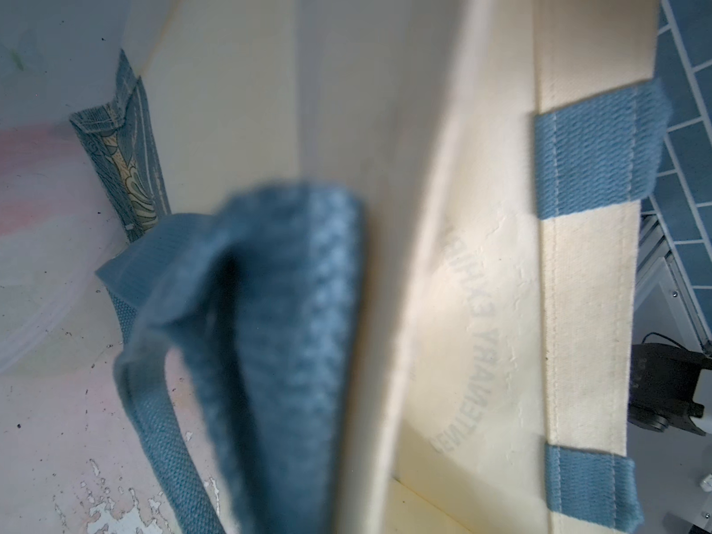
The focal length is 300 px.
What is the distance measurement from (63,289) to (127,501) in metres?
0.199

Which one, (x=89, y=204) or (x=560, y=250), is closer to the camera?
(x=560, y=250)

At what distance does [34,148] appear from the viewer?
23.2 centimetres

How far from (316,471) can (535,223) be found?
108mm

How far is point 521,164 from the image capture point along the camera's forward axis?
0.370 feet

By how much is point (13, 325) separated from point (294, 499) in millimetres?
324

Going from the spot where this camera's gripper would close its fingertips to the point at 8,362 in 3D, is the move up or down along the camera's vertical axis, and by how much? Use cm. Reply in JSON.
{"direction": "down", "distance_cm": 2.0}

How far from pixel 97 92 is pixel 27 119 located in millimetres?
59

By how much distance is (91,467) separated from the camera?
24.2cm

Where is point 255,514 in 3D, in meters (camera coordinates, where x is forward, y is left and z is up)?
(0.064, 0.023, -0.053)

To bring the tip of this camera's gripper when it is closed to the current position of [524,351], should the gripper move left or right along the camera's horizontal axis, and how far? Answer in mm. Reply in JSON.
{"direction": "right", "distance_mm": 84}

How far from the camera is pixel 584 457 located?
14.1 centimetres

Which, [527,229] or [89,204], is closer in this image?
[527,229]

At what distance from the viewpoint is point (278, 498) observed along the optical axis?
0.063 meters

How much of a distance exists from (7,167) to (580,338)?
0.412 m

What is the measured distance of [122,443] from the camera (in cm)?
25.3

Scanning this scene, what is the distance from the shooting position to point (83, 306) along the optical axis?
0.798 feet

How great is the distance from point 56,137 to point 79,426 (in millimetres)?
244

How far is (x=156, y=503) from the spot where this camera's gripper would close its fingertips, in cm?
30.1

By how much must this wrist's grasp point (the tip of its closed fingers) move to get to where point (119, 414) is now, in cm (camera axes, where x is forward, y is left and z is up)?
(16.1, 21.4, -7.5)

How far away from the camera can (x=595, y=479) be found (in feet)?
0.458

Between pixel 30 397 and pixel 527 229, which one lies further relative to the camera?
pixel 30 397

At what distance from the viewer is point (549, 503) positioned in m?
0.149

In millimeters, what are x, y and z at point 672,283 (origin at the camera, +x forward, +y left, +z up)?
(659, -612, -33)

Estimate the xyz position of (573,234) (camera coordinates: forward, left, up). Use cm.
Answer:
(11.7, -7.6, 1.0)
